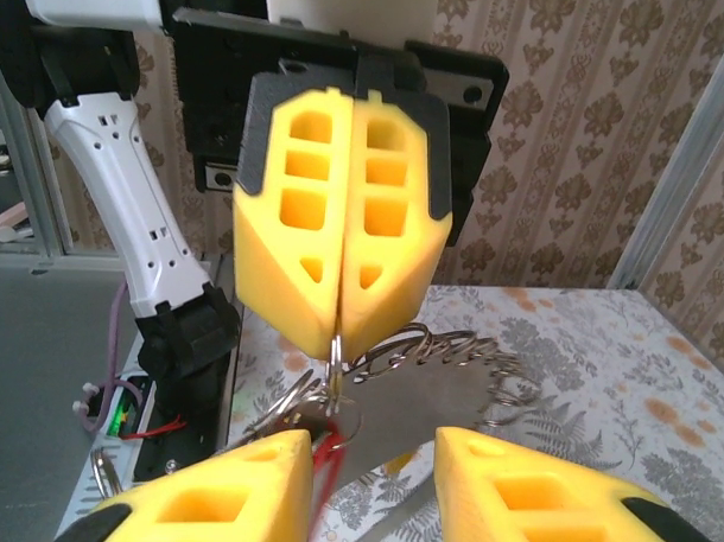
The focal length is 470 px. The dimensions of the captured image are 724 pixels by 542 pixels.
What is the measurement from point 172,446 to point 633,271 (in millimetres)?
861

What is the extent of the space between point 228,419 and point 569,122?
0.664 m

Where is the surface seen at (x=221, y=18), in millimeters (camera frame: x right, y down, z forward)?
(-40, -71, 130)

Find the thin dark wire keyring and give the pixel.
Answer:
[337, 356]

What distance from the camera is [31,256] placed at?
0.706 m

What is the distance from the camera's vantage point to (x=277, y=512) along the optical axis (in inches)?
2.50

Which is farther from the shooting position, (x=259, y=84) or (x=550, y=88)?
(x=550, y=88)

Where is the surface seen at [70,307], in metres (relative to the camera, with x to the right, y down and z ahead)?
(-0.395, 0.050, 0.628)

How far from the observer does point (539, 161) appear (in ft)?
2.511

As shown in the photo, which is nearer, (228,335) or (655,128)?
(228,335)

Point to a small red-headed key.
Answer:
[325, 456]

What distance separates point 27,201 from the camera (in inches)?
26.21

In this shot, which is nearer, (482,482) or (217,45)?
(482,482)

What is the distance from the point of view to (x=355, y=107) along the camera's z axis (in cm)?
11.8

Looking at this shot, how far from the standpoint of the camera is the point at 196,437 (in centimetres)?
47.9

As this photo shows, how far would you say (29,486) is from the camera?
1.388ft

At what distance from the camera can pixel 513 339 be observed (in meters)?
0.689

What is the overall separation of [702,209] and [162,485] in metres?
0.941

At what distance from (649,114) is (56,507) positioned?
93.5 cm
